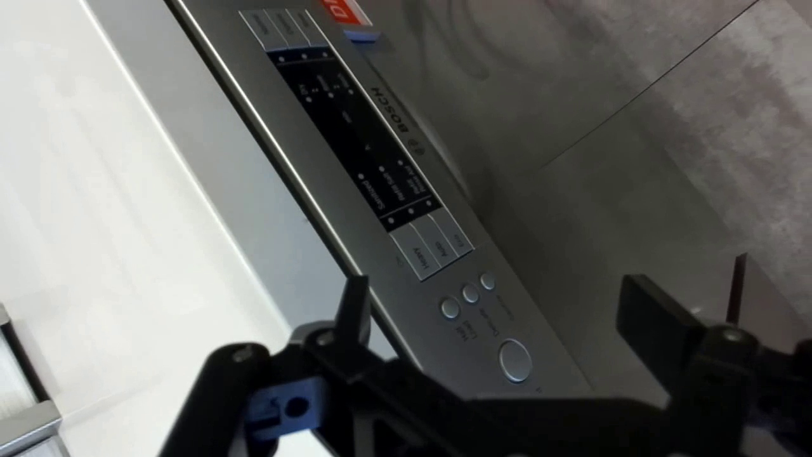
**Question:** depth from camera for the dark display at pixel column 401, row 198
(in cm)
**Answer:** 25.0 cm

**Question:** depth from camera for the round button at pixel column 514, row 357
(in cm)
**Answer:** 24.1 cm

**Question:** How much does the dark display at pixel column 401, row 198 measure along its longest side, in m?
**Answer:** 0.119 m

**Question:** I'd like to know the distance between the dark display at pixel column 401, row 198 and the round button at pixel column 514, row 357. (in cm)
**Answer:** 10.2 cm

